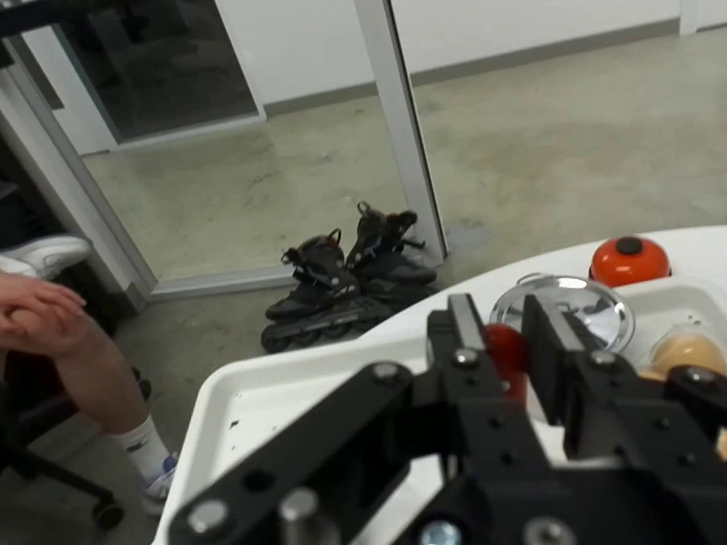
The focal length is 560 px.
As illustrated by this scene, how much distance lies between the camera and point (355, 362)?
0.500 meters

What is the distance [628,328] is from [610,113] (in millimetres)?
1979

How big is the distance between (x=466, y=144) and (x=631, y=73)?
0.795 meters

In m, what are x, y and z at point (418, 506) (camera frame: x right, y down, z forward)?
(0.038, 0.163, 0.383)

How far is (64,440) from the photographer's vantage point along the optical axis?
5.418 ft

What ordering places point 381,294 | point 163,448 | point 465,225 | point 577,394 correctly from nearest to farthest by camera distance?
point 577,394, point 163,448, point 381,294, point 465,225

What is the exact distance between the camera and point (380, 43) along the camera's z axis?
4.335ft

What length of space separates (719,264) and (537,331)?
0.421 metres

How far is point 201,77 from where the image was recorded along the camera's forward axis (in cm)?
265.8

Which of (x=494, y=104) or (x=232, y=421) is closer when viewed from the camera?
(x=232, y=421)

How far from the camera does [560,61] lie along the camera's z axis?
255.2 cm

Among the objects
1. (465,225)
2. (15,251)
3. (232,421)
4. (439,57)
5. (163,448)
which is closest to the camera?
(232,421)

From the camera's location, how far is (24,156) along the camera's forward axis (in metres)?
1.579

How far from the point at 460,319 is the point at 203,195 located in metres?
2.328

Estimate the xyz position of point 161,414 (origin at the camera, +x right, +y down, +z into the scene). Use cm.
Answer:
(-53.2, 37.7, 150.6)

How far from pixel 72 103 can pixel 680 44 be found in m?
2.839

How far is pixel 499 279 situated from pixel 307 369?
207 mm

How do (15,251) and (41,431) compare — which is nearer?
(15,251)

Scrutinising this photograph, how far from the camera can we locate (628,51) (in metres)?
2.438

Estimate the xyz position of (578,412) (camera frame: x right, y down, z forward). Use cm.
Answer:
(5.1, 3.3, 12.9)

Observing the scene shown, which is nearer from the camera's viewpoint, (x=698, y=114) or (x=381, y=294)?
(x=381, y=294)

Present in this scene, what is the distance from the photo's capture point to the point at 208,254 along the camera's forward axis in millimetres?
1972

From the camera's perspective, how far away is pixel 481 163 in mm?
2050
